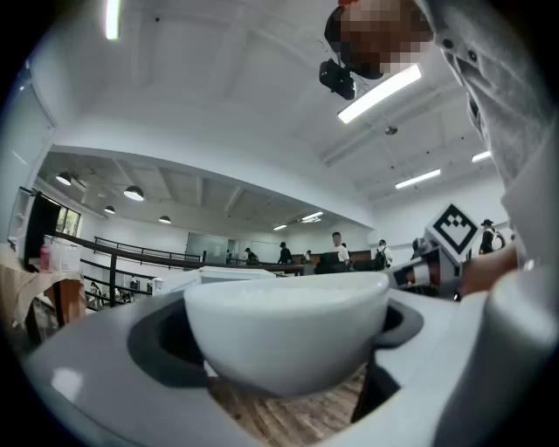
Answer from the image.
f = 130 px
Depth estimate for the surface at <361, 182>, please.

3.90 metres.

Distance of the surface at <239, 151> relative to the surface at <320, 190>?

The distance is about 1.84 metres.

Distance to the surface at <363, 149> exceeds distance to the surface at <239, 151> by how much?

Approximately 0.78 metres.

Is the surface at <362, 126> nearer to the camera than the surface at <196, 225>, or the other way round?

The surface at <362, 126> is in front.

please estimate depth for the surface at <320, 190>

Roughly 2.84 metres.

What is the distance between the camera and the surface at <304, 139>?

Somewhere near 2.77 metres.

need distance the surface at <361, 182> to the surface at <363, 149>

Estimated: 1.40 metres.

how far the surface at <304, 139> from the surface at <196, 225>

Just about 5.66 metres.

